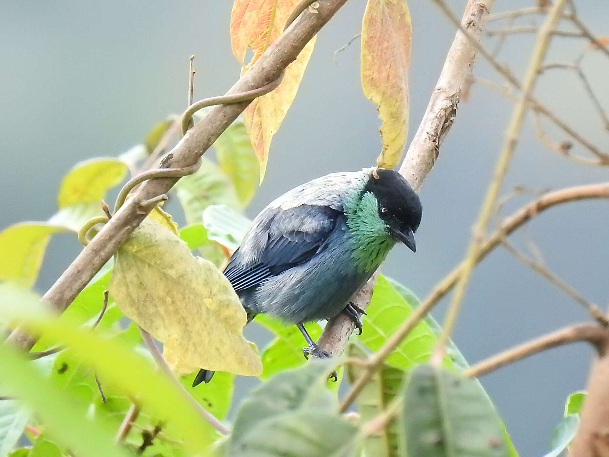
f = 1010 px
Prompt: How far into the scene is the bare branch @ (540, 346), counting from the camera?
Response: about 14.8 inches

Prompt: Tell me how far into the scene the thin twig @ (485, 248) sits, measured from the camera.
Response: about 15.0 inches

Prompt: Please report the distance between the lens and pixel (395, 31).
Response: about 20.1 inches

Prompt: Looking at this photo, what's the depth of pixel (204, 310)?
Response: about 20.0 inches

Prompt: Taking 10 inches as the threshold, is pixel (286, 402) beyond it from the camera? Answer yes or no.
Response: yes

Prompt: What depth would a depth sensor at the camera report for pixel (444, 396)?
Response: about 15.1 inches

